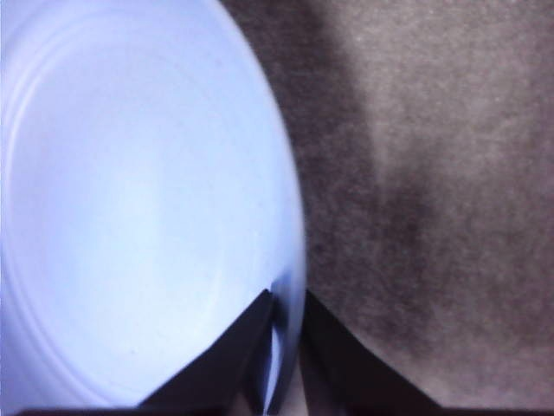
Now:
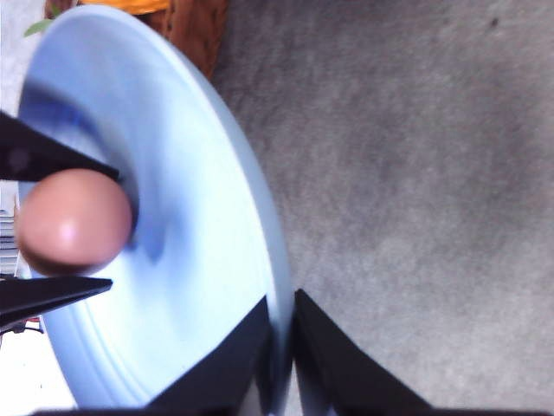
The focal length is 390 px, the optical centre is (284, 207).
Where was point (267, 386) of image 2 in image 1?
on the gripper
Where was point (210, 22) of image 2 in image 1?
out of view
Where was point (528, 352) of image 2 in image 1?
out of view
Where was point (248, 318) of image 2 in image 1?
on the gripper
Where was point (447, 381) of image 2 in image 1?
out of view
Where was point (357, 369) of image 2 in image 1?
on the gripper
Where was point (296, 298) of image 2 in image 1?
on the gripper
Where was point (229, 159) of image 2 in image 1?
moved
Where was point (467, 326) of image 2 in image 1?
out of view
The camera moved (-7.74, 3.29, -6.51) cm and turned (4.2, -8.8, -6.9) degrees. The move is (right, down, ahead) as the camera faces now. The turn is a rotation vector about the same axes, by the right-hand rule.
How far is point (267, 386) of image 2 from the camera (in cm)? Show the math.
Same point in image 1: it moves with the camera, so can't triangulate
Depth by eye ≈ 8.9 cm
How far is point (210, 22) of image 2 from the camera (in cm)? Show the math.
Same point in image 1: out of view, so can't triangulate
Depth by eye ≈ 28.0 cm
